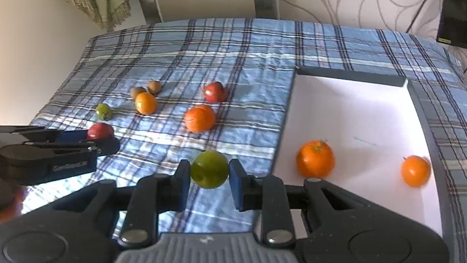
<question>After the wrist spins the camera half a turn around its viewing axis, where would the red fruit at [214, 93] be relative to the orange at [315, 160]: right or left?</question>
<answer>right</answer>
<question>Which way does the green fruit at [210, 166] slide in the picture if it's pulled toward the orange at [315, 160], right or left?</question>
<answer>right</answer>
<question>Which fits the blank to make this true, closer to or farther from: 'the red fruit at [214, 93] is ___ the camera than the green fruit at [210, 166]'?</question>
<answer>farther from</answer>
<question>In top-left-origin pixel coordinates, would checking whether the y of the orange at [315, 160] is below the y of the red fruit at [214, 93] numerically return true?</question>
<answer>no</answer>
